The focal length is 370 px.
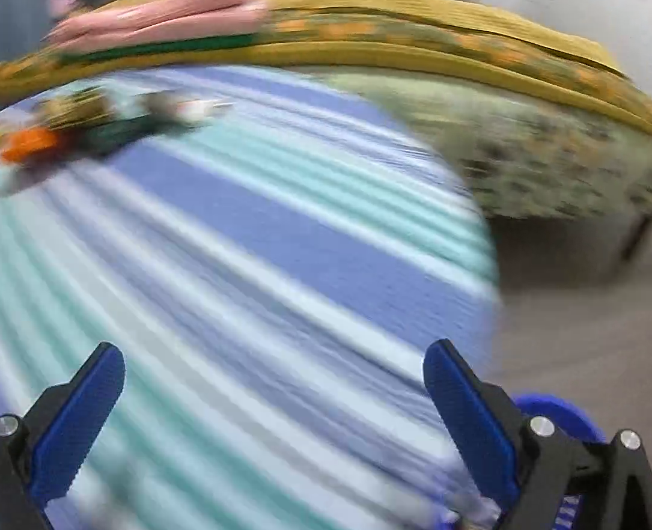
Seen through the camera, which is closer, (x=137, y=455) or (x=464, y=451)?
(x=464, y=451)

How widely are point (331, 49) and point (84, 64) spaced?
39.6 cm

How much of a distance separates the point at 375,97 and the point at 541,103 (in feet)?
1.091

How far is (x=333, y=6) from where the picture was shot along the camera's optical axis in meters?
0.745

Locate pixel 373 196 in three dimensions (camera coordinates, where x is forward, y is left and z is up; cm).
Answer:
(25.8, -3.4, 4.8)

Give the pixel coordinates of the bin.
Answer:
(554, 415)

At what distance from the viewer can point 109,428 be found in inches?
5.06

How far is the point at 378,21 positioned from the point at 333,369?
0.562 metres

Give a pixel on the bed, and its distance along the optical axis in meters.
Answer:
(452, 48), 0.508 meters

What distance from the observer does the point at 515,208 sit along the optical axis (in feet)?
2.253

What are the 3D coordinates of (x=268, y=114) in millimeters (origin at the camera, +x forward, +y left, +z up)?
(343, 54, 150)

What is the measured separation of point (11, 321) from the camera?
15.3 cm

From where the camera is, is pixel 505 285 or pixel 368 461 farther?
pixel 505 285

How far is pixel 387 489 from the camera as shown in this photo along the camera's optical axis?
0.127 metres

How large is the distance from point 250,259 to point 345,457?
0.119m

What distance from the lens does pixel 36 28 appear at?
42.83 inches

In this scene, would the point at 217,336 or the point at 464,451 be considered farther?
the point at 217,336

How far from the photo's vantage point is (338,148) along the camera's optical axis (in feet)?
0.995

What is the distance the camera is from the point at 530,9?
1.922 m
